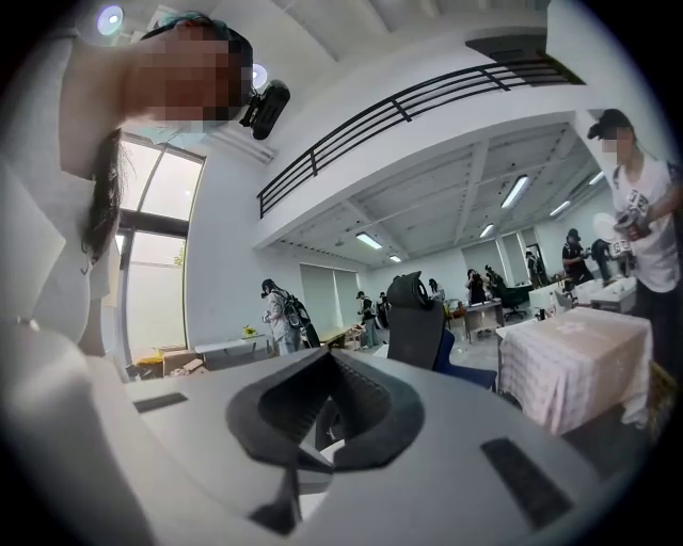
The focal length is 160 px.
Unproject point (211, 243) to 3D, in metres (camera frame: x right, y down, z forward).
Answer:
(-1.993, -0.443, 2.168)

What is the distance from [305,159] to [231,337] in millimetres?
3107

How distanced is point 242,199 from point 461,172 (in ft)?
12.455

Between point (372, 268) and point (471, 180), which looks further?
point (372, 268)

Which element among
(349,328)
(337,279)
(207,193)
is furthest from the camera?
(337,279)

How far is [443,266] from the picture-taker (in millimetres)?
4368

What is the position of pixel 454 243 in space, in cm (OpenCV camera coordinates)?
(353.1, -84.4, 423.1)

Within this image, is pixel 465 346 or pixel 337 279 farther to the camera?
pixel 337 279

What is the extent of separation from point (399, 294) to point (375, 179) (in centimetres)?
147.9

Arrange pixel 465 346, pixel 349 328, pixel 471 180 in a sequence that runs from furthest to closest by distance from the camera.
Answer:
1. pixel 349 328
2. pixel 465 346
3. pixel 471 180

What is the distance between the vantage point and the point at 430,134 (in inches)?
47.45

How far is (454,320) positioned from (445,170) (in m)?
4.318

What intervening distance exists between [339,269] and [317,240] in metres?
1.470

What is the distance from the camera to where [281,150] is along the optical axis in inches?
116.26

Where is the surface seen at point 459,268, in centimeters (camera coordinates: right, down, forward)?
(361.2, -9.8, 411.7)

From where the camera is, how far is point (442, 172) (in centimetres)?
184.9

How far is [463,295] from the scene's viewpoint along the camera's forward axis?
13.071 ft

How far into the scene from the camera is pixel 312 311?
11.907 feet

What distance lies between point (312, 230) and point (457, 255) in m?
4.248

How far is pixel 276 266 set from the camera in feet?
10.193

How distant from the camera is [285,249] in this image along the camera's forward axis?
11.015 feet

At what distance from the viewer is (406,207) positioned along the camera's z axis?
8.956 feet

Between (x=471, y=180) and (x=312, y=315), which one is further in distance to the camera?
(x=312, y=315)
